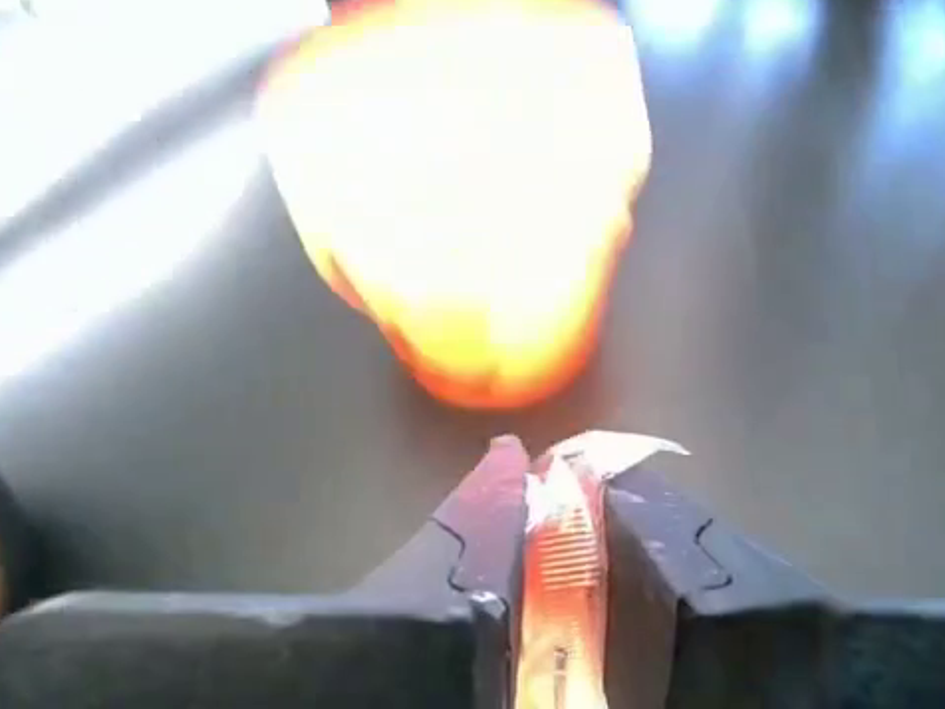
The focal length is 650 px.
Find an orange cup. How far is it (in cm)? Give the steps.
Location: (491, 201)
Opposite edges: (284, 201), (630, 201)
Size in pixels = 630 − 284 = 346 px
Real size ≈ 12.7 cm
Depth = focal length × real size ÷ size in pixels = 650 × 12.7 ÷ 346 = 23.9 cm
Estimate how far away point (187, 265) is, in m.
0.38
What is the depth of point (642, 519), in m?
0.07
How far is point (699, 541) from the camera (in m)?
0.07
